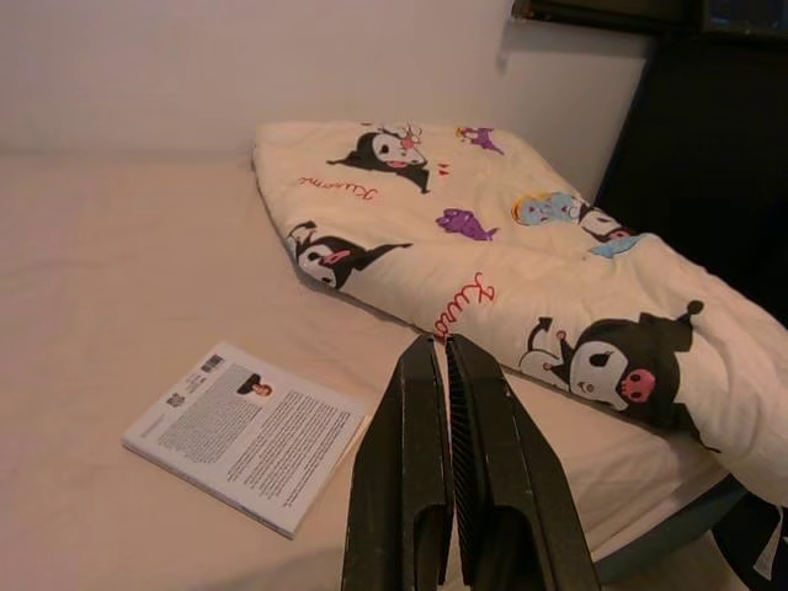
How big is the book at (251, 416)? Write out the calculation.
Real size ≈ 14.9 cm
Endpoints: (209, 492), (278, 369)
Size in pixels = √((278 − 209)² + (492 − 369)²) = 141 px
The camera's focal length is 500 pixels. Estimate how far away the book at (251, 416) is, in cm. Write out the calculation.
Depth = focal length × real size ÷ size in pixels = 500 × 14.9 ÷ 141 = 52.8 cm
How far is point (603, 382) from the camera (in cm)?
60.2
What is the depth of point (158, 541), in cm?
41.8
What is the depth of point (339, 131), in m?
1.071
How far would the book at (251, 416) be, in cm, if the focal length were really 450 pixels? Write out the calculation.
Depth = focal length × real size ÷ size in pixels = 450 × 14.9 ÷ 141 = 47.6 cm
